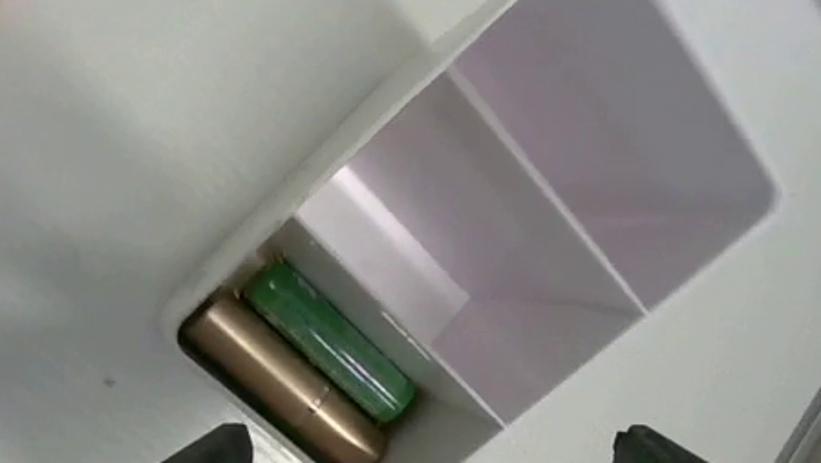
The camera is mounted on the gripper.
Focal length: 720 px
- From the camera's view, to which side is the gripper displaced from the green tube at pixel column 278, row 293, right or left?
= right
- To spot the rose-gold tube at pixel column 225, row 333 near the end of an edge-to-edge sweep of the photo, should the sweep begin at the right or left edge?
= right
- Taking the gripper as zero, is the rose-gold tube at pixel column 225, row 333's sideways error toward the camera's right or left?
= left
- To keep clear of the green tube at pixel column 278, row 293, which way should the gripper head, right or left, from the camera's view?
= right
